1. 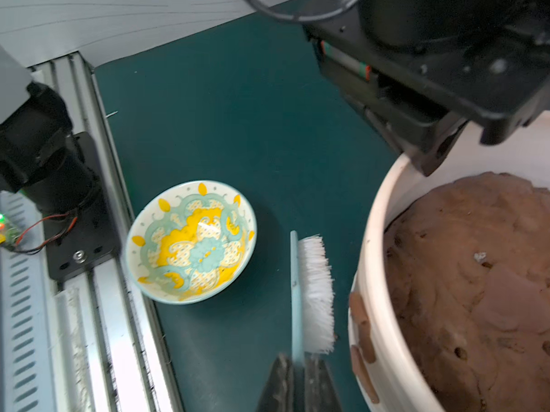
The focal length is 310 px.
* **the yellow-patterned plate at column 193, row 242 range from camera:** 356 mm
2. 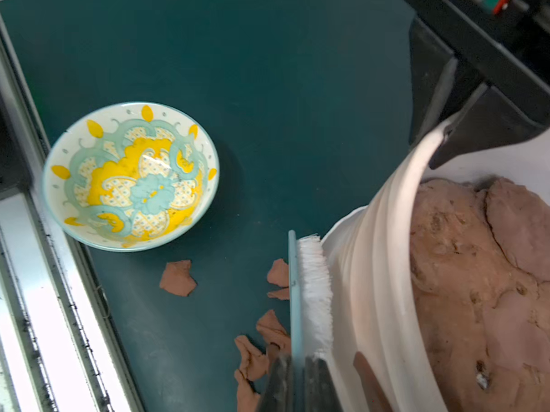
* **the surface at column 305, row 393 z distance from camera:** 74 mm
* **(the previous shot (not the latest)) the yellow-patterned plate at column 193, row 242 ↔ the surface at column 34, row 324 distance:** 173 mm
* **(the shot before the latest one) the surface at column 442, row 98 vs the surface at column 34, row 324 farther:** the surface at column 34, row 324
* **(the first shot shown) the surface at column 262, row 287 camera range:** 329 mm
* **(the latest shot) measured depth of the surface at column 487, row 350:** 164 mm
